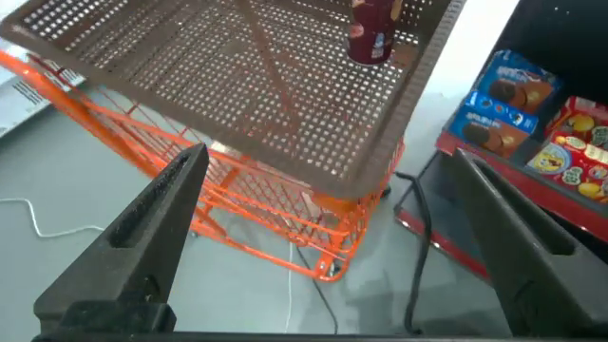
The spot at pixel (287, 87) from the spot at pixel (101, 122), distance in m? Roughly 0.326m.
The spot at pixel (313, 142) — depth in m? Roughly 0.387m.
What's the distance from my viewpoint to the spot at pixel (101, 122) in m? Roughly 0.511m.
